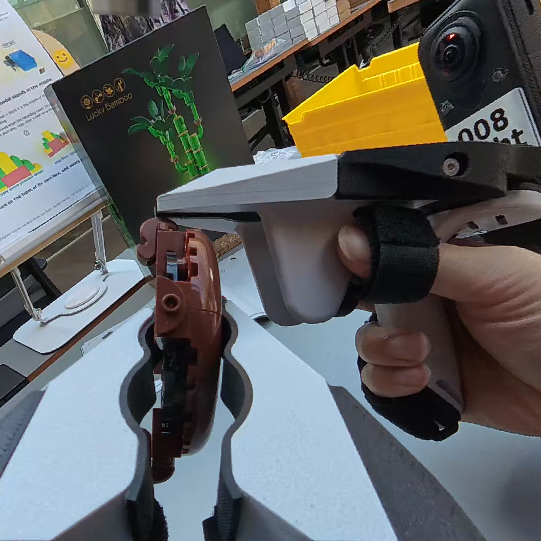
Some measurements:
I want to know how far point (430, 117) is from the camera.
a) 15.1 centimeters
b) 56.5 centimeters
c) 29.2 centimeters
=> b
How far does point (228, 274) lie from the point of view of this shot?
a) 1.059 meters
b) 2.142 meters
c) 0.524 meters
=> c
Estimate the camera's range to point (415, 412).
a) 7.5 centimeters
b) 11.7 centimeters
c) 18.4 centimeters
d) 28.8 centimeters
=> c
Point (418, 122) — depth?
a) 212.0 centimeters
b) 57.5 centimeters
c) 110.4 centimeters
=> b
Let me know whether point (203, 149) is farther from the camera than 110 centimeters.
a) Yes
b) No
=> b
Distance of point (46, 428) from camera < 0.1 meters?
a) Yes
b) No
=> a
